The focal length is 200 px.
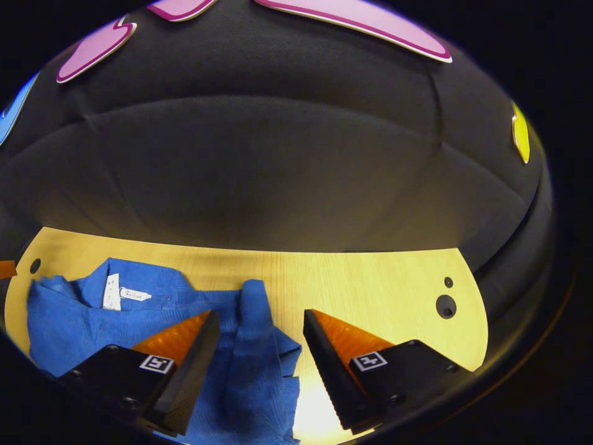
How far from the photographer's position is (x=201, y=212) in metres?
0.208

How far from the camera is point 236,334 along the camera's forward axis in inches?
6.93

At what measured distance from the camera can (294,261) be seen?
11.09 inches

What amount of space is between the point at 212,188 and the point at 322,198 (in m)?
0.111

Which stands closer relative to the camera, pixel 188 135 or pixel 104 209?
pixel 188 135

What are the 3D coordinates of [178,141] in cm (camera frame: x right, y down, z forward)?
(-9.4, -7.9, 13.0)

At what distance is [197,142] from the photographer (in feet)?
0.442

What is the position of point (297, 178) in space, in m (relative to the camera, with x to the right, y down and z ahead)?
(0.002, -0.045, 0.176)

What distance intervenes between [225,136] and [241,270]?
0.646 feet

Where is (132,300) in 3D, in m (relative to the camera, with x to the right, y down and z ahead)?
(-0.216, 0.123, 0.178)

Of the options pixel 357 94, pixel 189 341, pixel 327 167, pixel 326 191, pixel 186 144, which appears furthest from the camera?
pixel 326 191

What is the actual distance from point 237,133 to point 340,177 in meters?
0.099

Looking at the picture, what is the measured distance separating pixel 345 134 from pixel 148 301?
12.01 inches

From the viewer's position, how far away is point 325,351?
0.294ft

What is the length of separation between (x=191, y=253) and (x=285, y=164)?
212 mm

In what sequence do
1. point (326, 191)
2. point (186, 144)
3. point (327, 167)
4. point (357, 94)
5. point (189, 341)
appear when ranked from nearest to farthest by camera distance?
point (189, 341) → point (357, 94) → point (186, 144) → point (327, 167) → point (326, 191)

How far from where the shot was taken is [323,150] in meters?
0.152

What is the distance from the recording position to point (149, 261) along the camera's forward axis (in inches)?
9.39

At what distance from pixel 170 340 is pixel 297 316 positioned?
16.0 centimetres

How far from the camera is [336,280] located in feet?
0.862

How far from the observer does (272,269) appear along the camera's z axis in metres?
0.264

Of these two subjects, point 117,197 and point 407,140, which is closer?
point 407,140

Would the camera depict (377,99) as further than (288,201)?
No
